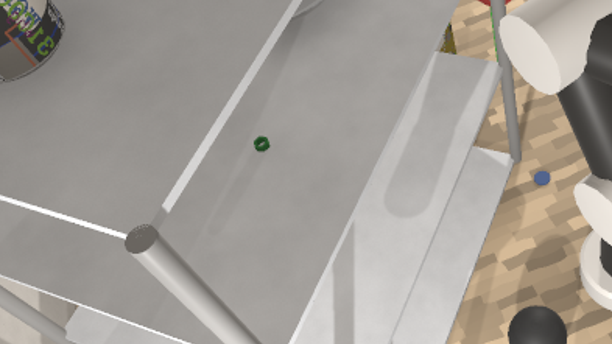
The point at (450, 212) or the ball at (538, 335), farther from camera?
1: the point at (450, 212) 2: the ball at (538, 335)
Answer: 1
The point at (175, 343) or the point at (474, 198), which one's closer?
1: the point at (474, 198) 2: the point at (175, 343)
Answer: 2
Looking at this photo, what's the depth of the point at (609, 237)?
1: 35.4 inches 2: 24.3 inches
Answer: 2
